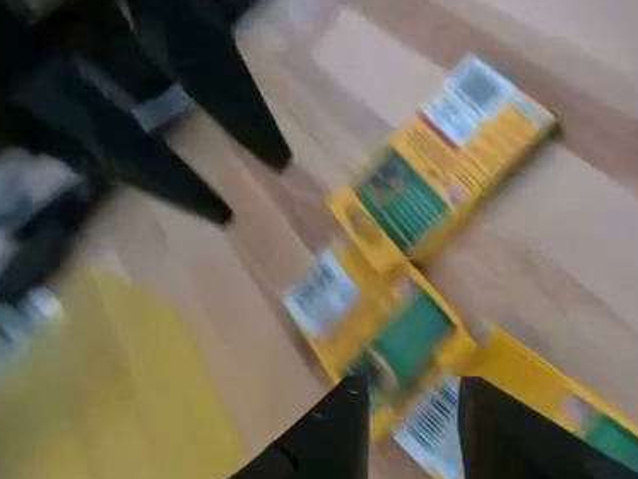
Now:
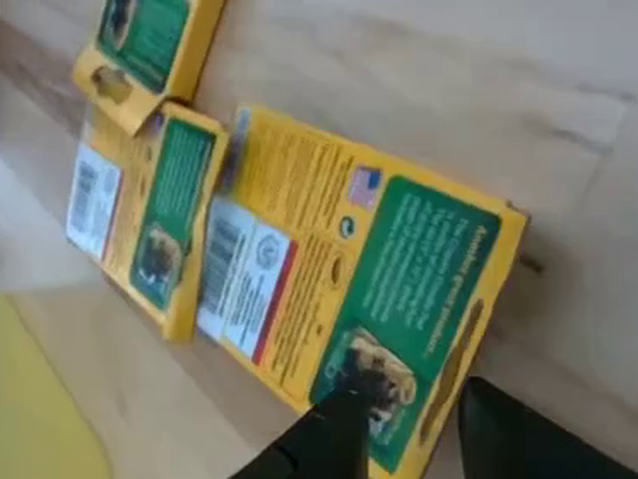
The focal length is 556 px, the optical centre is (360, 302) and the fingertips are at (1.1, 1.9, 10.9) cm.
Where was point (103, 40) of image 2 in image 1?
[364, 192]
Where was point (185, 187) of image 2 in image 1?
[417, 342]
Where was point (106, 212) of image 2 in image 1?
[333, 312]
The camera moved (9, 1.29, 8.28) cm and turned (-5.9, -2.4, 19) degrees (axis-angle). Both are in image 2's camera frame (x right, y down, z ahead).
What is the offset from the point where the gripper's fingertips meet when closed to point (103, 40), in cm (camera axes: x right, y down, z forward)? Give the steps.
Same point in image 1: (364, 192)
Lens distortion: small
Corrected for the turn = (364, 192) rotated by (5.9, 2.4, -19) degrees = (341, 133)
Shift in x = 341 - 103 = 238 px
Pixels from centre = 341 - 360 = -19 px
Depth = (focal length · move right - pixels from centre · move ahead) / shift = (556 · 9 - (-19) · 8.28) / 238 = (5004 - (-157.32)) / 238 = 5161.32 / 238 = 21.7 cm
Right of the camera ≈ -10.1 cm
Down from the camera ≈ -10.4 cm
Offset = (right, down, depth) - fingertips = (-10.1, -10.4, 21.7) - (1.1, 1.9, 10.9) = (-11.2, -12.3, 10.8) cm
Between the fingers? no
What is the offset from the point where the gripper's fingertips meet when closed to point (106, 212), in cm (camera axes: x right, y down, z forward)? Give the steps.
Same point in image 1: (333, 312)
Lens distortion: small
Corrected for the turn = (333, 312) rotated by (5.9, 2.4, -19) degrees = (351, 260)
Shift in x = 351 - 106 = 245 px
Pixels from centre = 351 - 360 = -9 px
Depth = (focal length · move right - pixels from centre · move ahead) / shift = (556 · 9 - (-9) · 8.28) / 245 = (5004 - (-74.52)) / 245 = 5078.52 / 245 = 20.7 cm
Right of the camera = (x - centre x) · depth / focal length = (106 - 360) · 20.7 / 556 = -9.5 cm
Down from the camera = (y - centre y) · depth / focal length = (212 - 302) · 20.7 / 556 = -3.4 cm
Offset = (right, down, depth) - fingertips = (-9.5, -3.4, 20.7) - (1.1, 1.9, 10.9) = (-10.6, -5.3, 9.8) cm
Between the fingers? no
